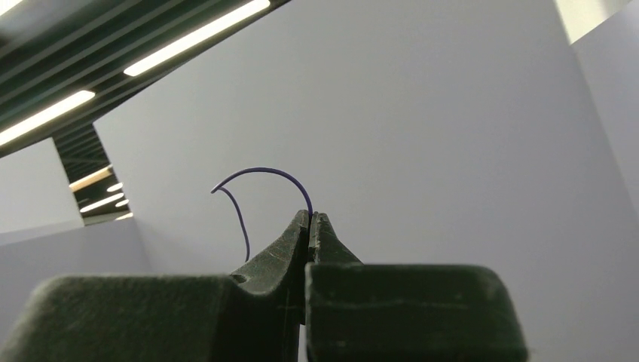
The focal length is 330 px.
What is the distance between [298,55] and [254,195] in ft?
1.15

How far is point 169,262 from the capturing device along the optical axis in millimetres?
936

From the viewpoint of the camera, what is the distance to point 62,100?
2189 mm

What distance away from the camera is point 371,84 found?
68.8 centimetres

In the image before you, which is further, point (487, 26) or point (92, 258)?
point (92, 258)

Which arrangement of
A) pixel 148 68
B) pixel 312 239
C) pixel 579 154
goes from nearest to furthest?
pixel 312 239 < pixel 579 154 < pixel 148 68

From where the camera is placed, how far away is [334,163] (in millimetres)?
736

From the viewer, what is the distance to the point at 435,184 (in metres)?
0.67

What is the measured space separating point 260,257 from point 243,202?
0.77 metres

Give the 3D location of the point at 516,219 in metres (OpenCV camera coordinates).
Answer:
(0.371, 0.077, 0.629)

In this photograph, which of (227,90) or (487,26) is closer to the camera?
(487,26)

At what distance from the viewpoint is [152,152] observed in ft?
2.98

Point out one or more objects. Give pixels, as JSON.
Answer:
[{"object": "purple cable", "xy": [264, 170]}]

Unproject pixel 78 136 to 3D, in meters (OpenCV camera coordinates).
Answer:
(-2.198, -0.379, 2.883)

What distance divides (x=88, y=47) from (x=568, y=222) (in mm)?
2366

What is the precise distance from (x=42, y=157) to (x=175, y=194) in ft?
1.61

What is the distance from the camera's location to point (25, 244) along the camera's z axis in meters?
0.73

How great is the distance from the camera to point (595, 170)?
578 millimetres
